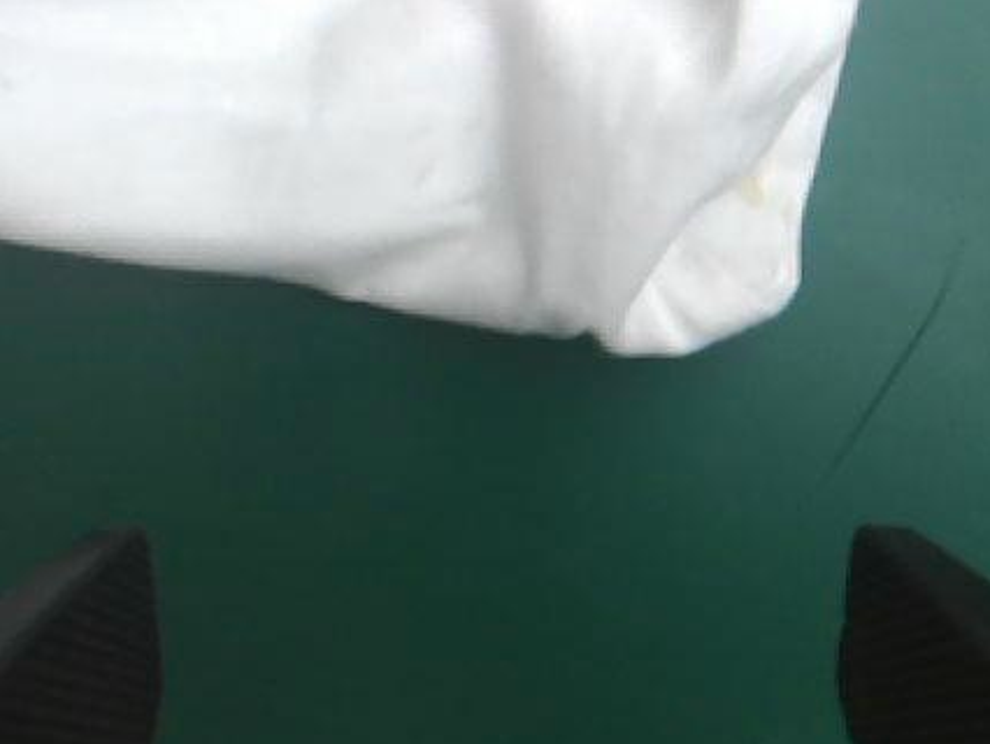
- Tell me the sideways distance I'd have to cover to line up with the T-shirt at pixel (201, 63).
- left by 4.1 cm
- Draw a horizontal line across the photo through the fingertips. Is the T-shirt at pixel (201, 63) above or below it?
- above
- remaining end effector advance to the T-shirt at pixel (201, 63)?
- about 6.3 cm
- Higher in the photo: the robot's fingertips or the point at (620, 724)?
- the robot's fingertips
